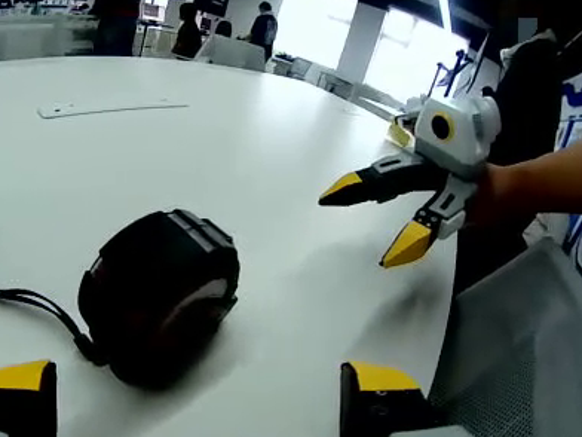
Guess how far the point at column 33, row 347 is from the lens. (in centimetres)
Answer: Roughly 12.2 centimetres from the viewpoint.
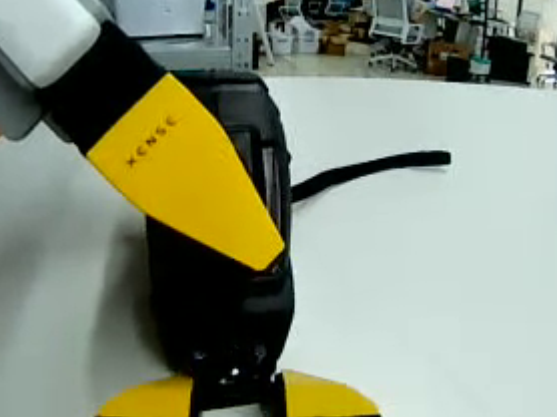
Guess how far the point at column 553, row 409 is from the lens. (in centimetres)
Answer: Roughly 11.4 centimetres from the viewpoint.
